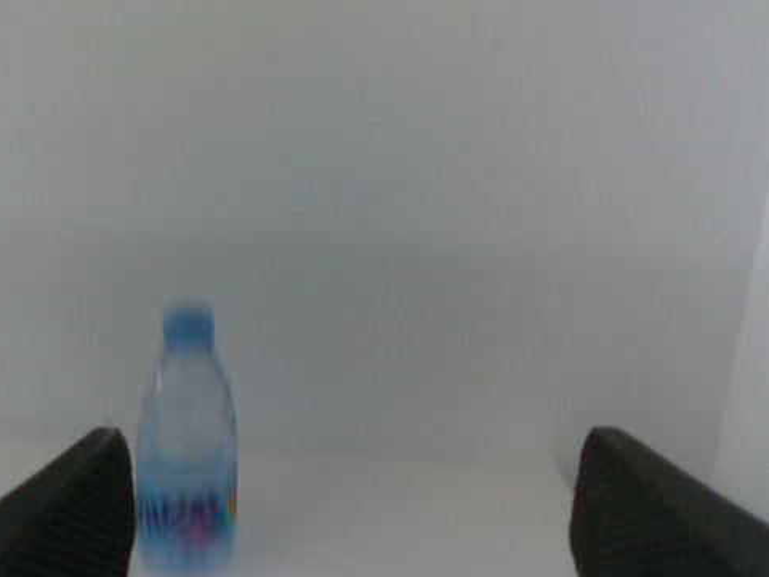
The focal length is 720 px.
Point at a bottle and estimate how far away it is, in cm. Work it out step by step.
Location: (186, 449)
Edges: (138, 438), (236, 438)
Size in pixels = 236 - 138 = 98 px
True size ≈ 6.3 cm
Distance = focal length · true size / size in pixels = 720 · 6.3 / 98 = 46.3 cm
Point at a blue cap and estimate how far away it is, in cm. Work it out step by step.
Location: (180, 322)
Edges: (164, 326), (212, 326)
Size in pixels = 212 - 164 = 48 px
True size ≈ 3.0 cm
Distance = focal length · true size / size in pixels = 720 · 3.0 / 48 = 45.0 cm
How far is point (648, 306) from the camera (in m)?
0.626
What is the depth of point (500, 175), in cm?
60.2
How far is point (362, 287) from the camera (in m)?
0.628
